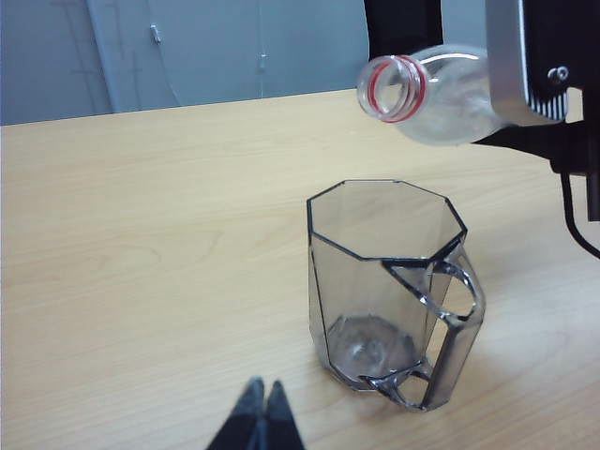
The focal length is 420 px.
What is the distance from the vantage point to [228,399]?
243 millimetres

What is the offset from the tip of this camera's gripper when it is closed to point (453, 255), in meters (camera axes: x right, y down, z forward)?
(0.075, -0.025, 0.098)

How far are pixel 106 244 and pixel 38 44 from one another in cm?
152.1

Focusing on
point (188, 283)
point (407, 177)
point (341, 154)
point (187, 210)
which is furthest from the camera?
point (341, 154)

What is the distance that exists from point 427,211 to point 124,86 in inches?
68.03

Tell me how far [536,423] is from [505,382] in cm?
2.7

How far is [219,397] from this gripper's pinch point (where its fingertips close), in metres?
0.166

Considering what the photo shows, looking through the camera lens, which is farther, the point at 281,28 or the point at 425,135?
the point at 281,28

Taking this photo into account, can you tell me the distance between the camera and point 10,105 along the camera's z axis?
1.562m

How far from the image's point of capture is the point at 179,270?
33.9cm

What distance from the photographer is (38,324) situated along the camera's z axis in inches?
11.44

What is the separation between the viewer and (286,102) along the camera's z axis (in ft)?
2.274

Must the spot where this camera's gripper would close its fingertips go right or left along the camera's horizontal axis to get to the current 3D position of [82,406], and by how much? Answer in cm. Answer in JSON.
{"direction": "left", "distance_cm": 11.8}

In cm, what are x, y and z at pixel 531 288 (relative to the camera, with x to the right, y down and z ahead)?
(16.9, 4.7, 32.3)

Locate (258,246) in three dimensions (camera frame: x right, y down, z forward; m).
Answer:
(-0.043, 0.017, 0.366)

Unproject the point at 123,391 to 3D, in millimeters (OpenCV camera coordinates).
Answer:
(-107, 96, 248)

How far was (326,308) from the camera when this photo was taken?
0.723 feet

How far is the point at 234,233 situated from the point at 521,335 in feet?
0.781

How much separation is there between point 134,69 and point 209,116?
123.5 cm

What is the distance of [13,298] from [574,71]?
1.227ft

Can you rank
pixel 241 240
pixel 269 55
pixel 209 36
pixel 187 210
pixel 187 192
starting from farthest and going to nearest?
pixel 269 55
pixel 209 36
pixel 187 192
pixel 187 210
pixel 241 240

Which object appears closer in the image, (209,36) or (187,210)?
(187,210)

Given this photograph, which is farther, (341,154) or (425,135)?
(341,154)

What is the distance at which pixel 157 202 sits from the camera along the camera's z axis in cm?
42.8

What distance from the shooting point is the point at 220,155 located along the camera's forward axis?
1.708 ft

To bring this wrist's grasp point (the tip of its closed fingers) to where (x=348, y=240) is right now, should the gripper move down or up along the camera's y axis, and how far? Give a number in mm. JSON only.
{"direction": "up", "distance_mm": 29}

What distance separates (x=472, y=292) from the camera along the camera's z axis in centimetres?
18.3
